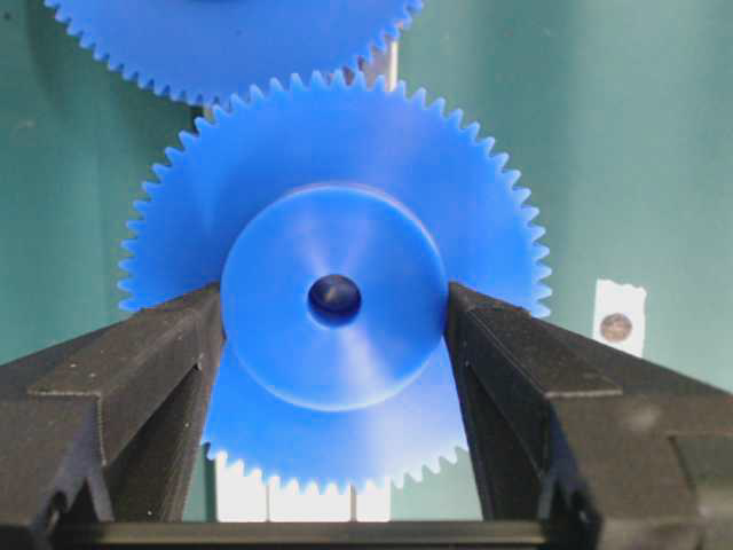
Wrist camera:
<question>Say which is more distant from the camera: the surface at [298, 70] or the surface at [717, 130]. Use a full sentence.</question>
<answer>Measured from the camera, the farther of the surface at [298, 70] and the surface at [717, 130] is the surface at [717, 130].</answer>
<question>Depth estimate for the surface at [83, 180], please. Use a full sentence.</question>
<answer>Judging by eye, the surface at [83, 180] is 24.7 cm from the camera.</answer>
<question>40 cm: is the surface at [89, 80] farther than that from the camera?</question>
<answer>No.</answer>
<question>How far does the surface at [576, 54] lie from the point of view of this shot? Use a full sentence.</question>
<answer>The surface at [576, 54] has a depth from the camera of 23.2 cm.</answer>
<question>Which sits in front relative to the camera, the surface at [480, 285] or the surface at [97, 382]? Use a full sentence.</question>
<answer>Weighing the surface at [480, 285] against the surface at [97, 382] for camera distance, the nearer is the surface at [97, 382].</answer>
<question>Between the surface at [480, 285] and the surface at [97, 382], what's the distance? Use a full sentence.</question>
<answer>In the real scene, the surface at [480, 285] and the surface at [97, 382] are separated by 9.1 cm, point to point.</answer>
